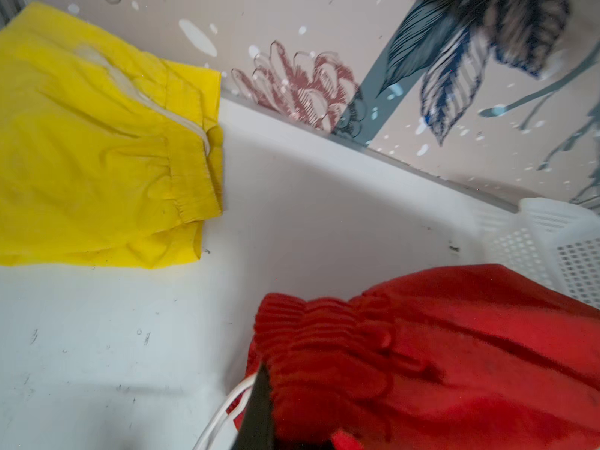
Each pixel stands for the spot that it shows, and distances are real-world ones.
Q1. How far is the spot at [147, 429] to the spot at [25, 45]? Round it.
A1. 42cm.

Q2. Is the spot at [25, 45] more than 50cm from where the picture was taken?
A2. No.

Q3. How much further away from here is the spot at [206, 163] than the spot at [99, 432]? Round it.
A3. 11cm.

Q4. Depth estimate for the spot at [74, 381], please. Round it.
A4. 22cm.

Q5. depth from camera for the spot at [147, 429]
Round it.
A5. 23cm.

